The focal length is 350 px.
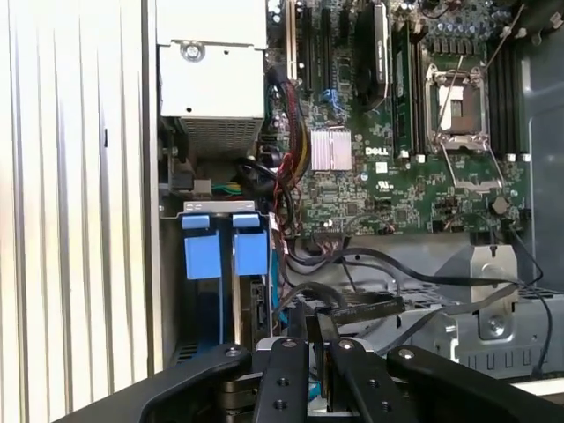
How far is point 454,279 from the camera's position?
0.323m

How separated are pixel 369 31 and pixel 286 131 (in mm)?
123

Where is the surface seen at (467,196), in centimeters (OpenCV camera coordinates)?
(21.6, -2.3, 40.3)

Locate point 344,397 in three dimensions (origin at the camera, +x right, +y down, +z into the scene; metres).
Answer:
(0.018, 0.051, 0.098)

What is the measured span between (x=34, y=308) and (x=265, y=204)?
0.251m

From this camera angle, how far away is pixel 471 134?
1.317 feet

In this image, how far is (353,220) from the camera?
0.369 meters

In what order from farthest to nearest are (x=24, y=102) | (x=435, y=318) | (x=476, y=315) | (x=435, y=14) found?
(x=435, y=14), (x=24, y=102), (x=476, y=315), (x=435, y=318)

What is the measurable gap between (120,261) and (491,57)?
1.572ft

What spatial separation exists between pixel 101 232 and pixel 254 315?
216 millimetres

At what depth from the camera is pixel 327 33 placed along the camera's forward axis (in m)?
0.375

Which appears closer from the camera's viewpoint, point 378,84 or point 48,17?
point 378,84

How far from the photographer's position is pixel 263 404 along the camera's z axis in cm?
7.9

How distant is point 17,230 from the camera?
1.107ft

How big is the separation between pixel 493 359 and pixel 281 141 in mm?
288

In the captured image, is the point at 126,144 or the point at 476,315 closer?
the point at 476,315

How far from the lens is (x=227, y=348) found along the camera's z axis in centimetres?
11.0

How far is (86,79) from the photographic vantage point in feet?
1.164

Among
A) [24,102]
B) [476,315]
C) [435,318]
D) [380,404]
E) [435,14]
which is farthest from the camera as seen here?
[435,14]

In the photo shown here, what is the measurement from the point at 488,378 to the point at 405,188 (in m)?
0.320

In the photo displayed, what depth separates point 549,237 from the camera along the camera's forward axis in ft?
1.303

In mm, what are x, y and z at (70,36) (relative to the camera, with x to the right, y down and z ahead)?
(-215, -184, 352)

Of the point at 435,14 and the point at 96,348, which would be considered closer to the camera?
the point at 96,348
